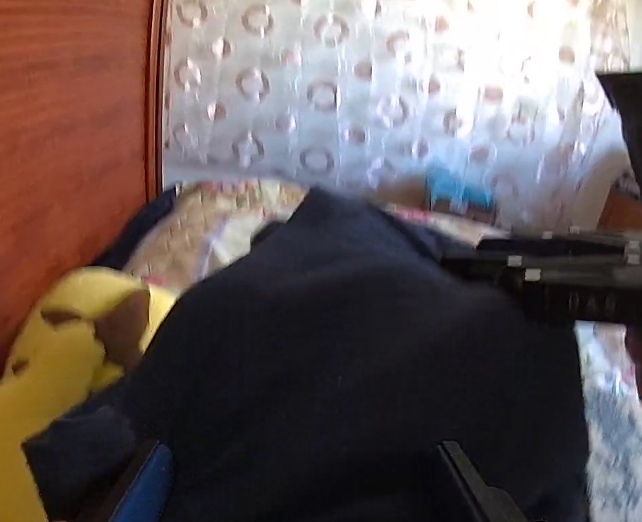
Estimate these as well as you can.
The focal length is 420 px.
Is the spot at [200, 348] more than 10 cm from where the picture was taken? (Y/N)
Y

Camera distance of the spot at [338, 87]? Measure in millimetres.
About 1783 mm.

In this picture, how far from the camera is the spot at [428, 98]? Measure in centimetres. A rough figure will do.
About 179 cm from the camera.

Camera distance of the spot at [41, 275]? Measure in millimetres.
Roughly 595 mm from the viewpoint.

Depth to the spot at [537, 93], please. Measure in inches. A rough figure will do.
Estimated at 67 in.

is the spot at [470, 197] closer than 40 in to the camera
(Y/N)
N

